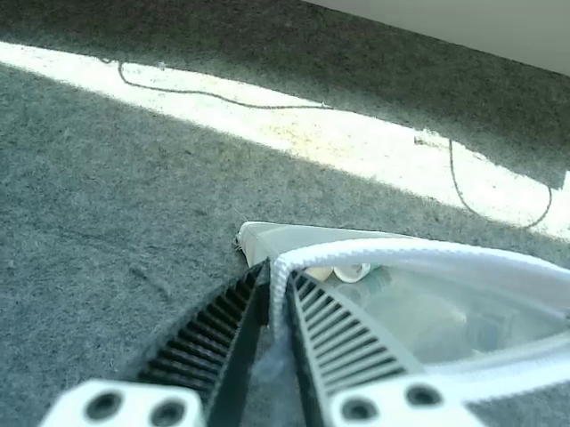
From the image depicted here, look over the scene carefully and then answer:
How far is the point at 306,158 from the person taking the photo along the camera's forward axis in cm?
34.9

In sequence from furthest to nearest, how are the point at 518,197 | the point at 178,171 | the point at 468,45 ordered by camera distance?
the point at 468,45 → the point at 518,197 → the point at 178,171

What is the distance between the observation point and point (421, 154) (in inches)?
14.42

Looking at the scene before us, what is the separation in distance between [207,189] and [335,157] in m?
0.114

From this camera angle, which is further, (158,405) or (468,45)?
(468,45)

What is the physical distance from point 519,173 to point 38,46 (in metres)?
0.447

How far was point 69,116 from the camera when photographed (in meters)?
0.333

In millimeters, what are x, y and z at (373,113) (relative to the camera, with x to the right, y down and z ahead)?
(83, -93, 377)

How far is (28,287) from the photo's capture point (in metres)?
0.280

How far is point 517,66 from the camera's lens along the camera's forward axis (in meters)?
0.424

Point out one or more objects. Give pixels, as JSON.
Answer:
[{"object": "thin cable", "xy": [204, 92]}, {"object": "pouch", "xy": [428, 302]}]

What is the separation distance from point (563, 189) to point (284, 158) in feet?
0.851

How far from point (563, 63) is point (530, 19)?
72 millimetres

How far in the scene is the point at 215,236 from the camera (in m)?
0.311

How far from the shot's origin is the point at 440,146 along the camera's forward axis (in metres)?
0.373

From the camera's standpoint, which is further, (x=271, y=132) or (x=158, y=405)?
(x=271, y=132)

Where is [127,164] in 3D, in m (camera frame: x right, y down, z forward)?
(-0.126, -0.039, 0.325)

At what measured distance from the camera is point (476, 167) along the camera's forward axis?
0.369 meters
